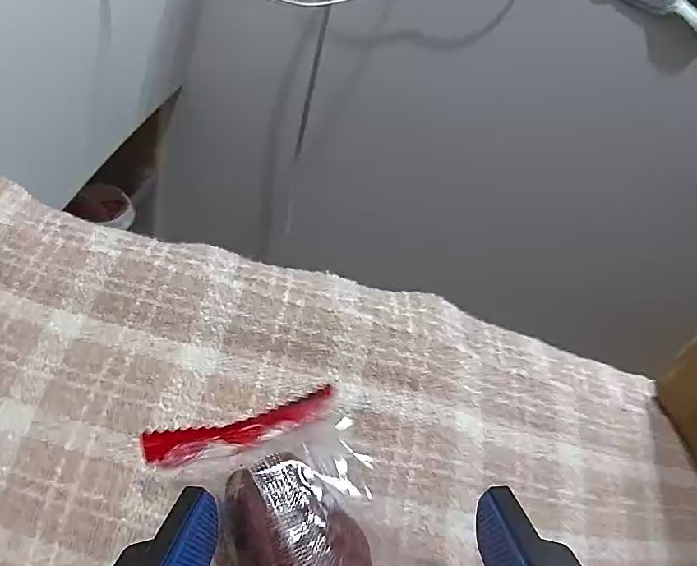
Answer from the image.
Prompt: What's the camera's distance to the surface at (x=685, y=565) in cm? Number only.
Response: 15.3

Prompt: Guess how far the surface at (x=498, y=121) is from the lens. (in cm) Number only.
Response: 53.4

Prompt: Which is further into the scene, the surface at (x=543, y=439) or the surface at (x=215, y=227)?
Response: surface at (x=215, y=227)

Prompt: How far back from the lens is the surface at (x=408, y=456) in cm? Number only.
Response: 15.3

